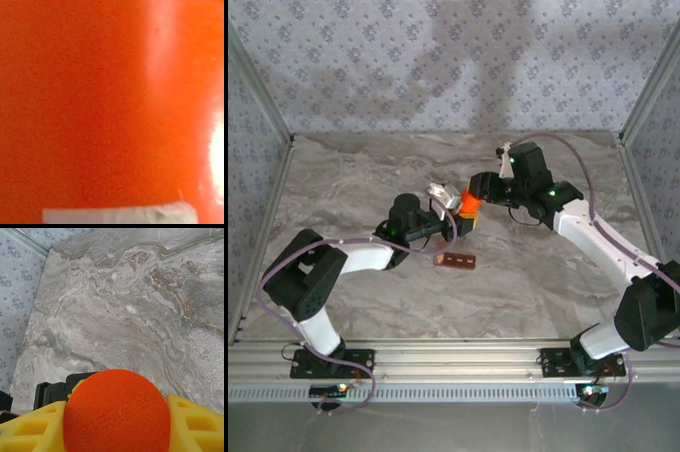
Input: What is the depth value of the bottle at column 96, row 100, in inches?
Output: 1.9
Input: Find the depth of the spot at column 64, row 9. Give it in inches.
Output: 1.9
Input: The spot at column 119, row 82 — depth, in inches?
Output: 1.9
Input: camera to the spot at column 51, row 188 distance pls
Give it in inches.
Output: 1.9
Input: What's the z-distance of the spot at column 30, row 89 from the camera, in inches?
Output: 1.9
